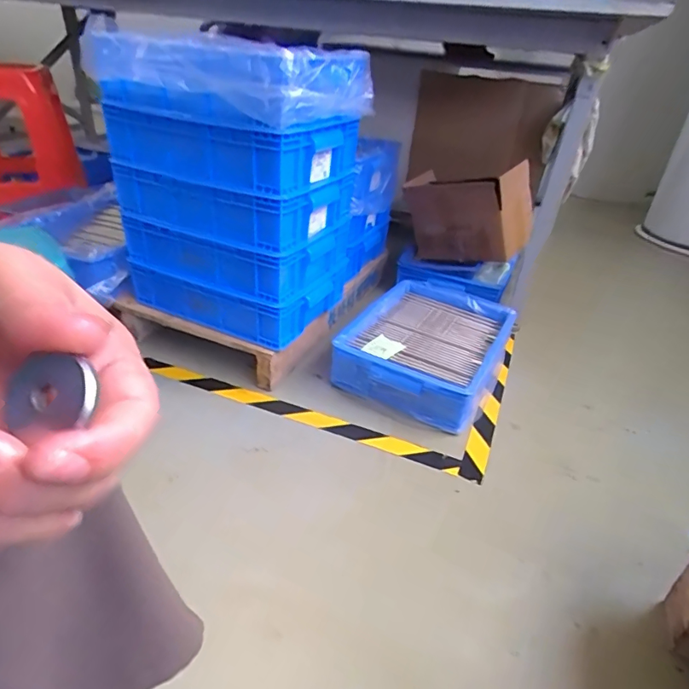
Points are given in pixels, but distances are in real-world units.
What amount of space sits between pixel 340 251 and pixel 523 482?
64.0 cm

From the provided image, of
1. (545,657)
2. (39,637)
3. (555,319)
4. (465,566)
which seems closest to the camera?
(39,637)

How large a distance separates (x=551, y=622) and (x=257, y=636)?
1.315 ft

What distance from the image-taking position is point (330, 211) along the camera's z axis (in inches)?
41.18

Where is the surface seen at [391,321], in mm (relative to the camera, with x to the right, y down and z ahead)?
(117, -56, 1214)

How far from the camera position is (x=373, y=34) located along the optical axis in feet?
5.625

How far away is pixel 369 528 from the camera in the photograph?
0.793 meters

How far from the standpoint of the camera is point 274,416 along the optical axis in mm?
1005

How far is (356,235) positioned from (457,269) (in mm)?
352

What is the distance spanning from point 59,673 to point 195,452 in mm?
559

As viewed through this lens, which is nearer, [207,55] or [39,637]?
[39,637]

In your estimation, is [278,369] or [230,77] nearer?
[230,77]

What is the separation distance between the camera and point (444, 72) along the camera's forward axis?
1.742 m

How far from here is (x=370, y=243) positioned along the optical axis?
1423mm

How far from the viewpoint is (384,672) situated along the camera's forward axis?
567 mm

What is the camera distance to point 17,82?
1.548 m

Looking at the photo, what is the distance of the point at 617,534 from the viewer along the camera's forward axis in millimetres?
819

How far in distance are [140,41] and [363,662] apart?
100.3 cm

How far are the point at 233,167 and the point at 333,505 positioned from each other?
61.7 centimetres

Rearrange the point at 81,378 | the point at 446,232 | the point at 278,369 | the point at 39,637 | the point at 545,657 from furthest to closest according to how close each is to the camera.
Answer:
the point at 446,232
the point at 278,369
the point at 545,657
the point at 39,637
the point at 81,378

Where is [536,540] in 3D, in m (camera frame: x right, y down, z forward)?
(0.314, 0.320, 0.804)

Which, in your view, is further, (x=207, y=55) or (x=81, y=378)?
(x=207, y=55)

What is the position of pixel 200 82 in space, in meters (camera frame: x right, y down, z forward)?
(-0.238, -0.434, 0.814)
